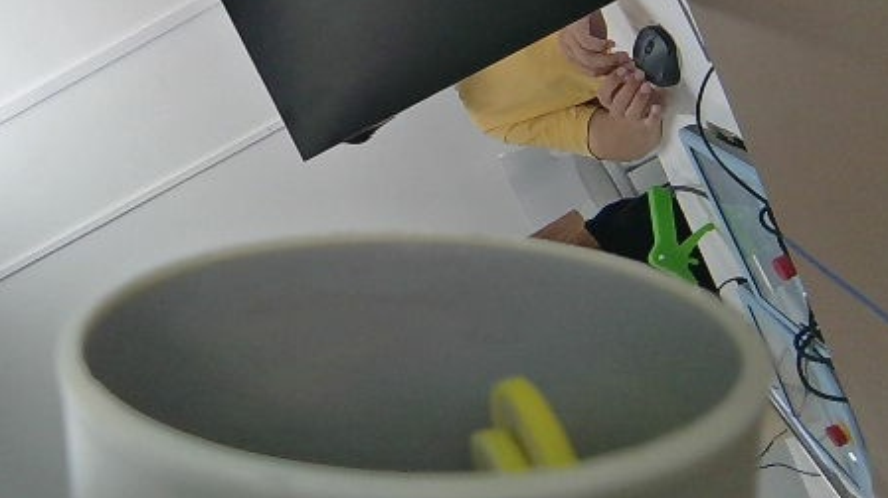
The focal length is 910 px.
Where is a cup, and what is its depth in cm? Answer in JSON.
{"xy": [275, 406], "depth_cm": 14.7}
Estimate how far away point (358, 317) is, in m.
0.15
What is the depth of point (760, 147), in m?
0.77
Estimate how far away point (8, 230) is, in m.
2.80
